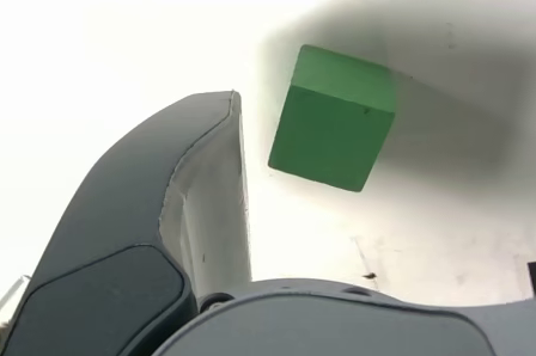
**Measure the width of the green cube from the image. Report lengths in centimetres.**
3.9 centimetres

